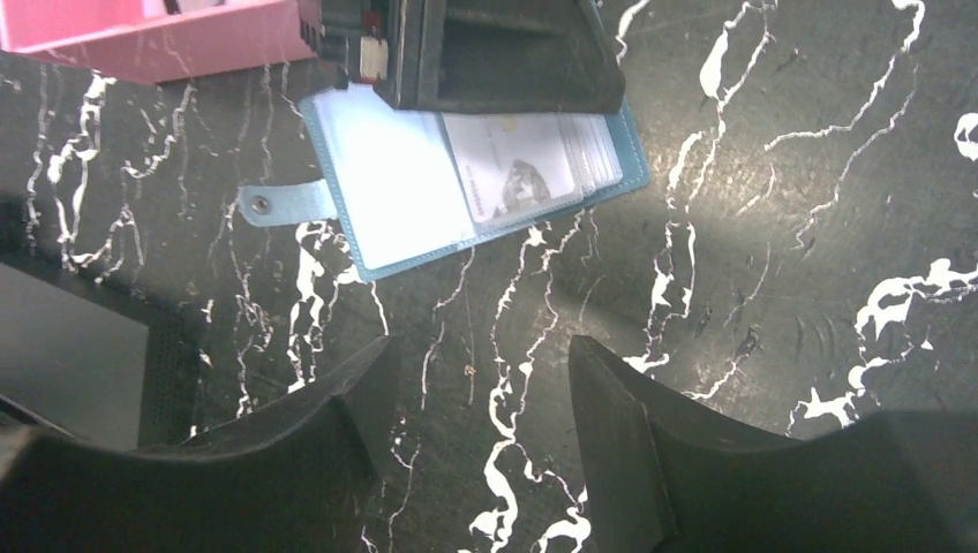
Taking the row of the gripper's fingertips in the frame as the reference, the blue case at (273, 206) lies above it.
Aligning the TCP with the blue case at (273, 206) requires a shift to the left.
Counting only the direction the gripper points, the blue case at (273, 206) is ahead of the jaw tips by 12 cm.
